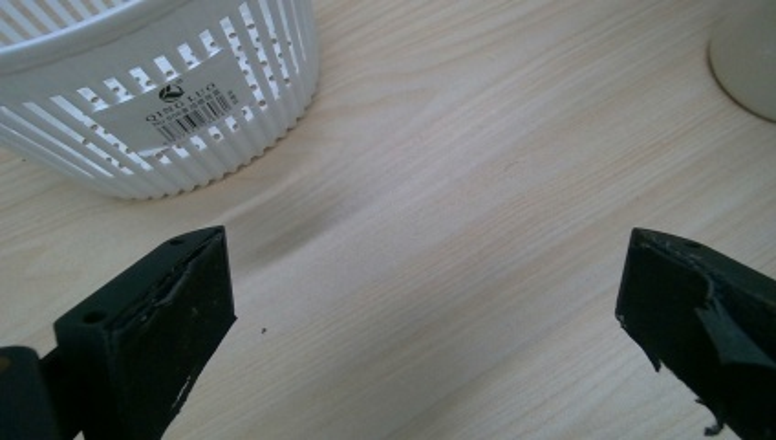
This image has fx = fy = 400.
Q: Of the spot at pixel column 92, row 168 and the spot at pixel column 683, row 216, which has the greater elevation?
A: the spot at pixel column 92, row 168
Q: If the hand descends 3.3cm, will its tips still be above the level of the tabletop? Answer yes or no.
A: yes
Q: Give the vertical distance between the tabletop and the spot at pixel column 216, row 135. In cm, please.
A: 3.3cm
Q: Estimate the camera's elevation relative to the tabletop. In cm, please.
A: 17.7cm
